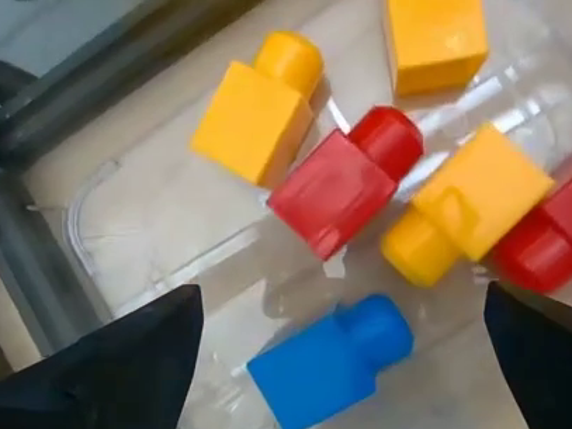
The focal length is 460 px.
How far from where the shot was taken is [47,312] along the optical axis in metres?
0.209

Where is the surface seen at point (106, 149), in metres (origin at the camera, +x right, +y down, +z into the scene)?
(-0.086, -0.031, 0.221)

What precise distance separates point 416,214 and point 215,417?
13.1 cm

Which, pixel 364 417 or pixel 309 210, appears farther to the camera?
pixel 364 417

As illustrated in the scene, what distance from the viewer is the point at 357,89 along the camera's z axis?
19.9 centimetres

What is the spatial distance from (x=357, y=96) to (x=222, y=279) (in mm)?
101

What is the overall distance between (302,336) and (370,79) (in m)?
0.112

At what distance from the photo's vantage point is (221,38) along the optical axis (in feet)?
0.690

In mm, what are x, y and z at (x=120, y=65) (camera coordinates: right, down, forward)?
(-73, -65, 205)

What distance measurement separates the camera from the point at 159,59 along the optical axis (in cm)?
20.8

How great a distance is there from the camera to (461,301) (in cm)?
18.8

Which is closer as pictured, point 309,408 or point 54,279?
point 309,408

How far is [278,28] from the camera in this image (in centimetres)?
20.6

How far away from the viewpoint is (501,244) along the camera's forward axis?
0.529 ft

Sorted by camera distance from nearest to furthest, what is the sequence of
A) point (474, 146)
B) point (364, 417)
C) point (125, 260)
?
point (474, 146) → point (364, 417) → point (125, 260)

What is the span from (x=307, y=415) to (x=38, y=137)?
0.564 feet

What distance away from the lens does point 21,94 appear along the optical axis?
0.209 metres
